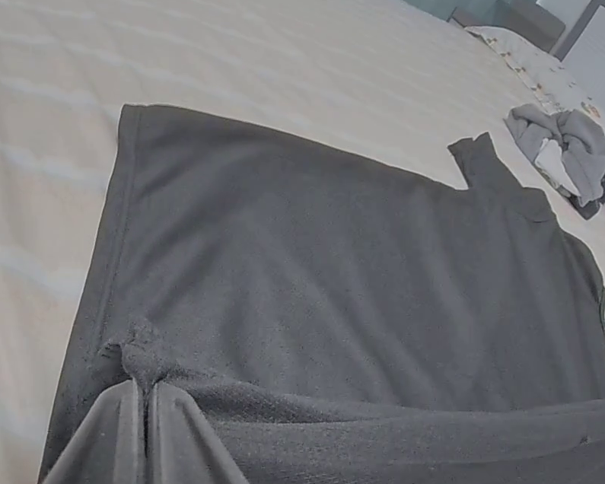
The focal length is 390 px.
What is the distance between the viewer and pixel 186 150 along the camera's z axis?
0.264 metres

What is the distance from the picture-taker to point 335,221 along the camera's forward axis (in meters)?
0.304

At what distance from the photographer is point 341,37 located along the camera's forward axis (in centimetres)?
62.6

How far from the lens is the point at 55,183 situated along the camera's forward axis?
0.202 metres

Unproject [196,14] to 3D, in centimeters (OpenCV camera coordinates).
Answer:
(-11.7, -29.0, 44.4)

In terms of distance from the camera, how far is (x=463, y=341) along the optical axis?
30.3 cm

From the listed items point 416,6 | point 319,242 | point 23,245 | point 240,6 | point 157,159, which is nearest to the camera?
point 23,245

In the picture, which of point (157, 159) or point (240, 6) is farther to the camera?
point (240, 6)

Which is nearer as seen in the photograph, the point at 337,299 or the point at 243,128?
the point at 337,299

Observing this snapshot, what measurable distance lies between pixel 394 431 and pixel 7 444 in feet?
0.624

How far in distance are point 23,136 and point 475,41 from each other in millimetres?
1533

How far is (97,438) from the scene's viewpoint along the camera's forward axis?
2.58 inches

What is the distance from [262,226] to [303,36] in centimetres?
41.0

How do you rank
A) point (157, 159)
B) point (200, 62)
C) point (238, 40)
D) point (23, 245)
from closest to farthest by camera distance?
point (23, 245) < point (157, 159) < point (200, 62) < point (238, 40)

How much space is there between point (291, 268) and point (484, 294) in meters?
0.197

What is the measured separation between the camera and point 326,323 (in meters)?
0.244

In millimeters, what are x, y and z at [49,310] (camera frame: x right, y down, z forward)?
(-117, 36, 161)

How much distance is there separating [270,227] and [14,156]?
174mm

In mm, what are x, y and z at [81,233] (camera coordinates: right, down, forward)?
(-120, -3, 195)

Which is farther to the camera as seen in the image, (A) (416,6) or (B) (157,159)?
(A) (416,6)

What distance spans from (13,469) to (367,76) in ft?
1.919

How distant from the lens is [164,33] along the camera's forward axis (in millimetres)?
377

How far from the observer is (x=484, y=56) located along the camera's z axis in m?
1.203
